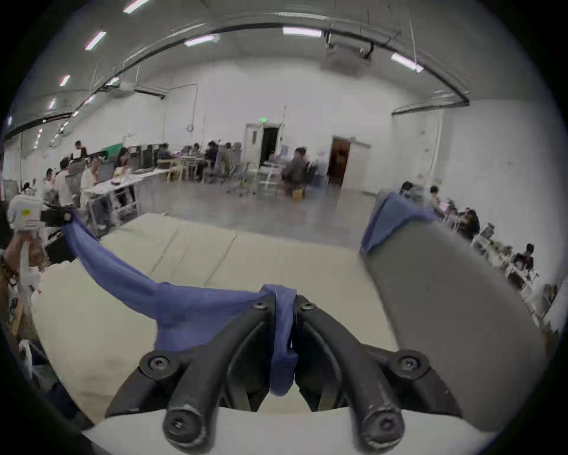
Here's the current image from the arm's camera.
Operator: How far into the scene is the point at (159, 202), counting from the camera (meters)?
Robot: ~2.958 m
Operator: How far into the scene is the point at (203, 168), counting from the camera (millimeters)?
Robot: ~4382 mm
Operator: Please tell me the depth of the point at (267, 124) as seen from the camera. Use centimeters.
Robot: ~586.8 cm
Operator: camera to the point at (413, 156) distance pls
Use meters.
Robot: ~5.597 m
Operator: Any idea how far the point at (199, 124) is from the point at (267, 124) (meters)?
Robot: ~3.099 m
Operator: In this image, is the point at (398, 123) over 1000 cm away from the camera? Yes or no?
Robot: No
